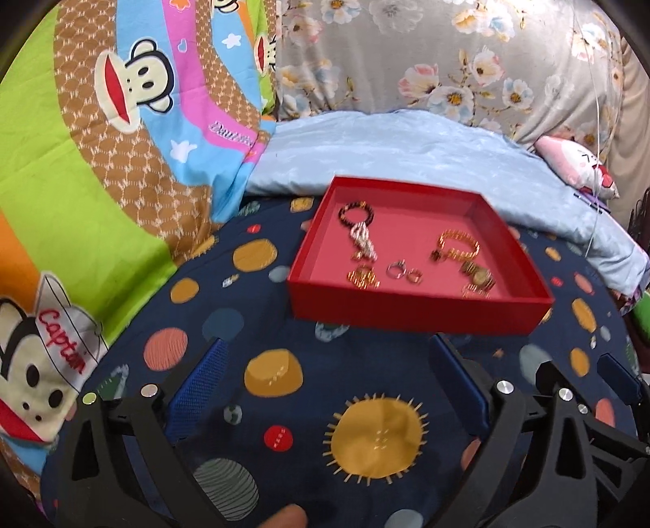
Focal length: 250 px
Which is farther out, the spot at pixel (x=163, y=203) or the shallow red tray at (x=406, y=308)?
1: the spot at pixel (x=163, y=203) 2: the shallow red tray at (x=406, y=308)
1
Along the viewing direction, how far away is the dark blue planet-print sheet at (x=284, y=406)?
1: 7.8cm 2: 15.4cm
2
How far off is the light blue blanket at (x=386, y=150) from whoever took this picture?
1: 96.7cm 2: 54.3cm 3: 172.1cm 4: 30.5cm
2
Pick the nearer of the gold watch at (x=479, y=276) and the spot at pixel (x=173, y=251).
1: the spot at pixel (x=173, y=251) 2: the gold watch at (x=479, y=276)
2
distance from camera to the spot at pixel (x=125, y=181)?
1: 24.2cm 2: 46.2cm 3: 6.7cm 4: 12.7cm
1
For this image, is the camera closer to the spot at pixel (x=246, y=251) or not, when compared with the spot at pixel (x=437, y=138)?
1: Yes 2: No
1
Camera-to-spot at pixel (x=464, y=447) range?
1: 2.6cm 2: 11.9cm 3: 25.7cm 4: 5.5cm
2
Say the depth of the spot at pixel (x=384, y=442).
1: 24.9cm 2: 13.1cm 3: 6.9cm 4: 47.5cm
2
